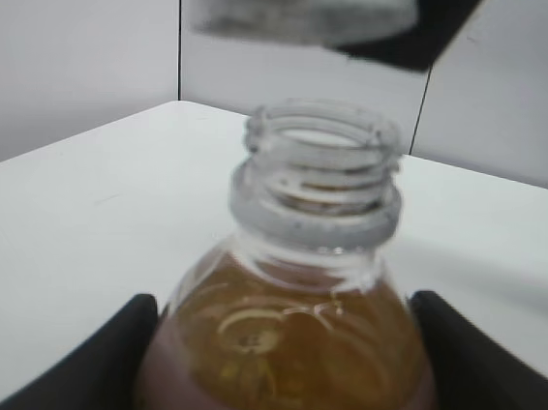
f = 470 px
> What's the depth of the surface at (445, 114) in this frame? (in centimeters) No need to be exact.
55
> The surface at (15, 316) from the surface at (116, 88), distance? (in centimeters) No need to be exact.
40
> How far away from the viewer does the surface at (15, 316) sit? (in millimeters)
291
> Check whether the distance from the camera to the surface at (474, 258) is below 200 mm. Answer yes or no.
no
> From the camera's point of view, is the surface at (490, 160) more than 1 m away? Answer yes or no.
no
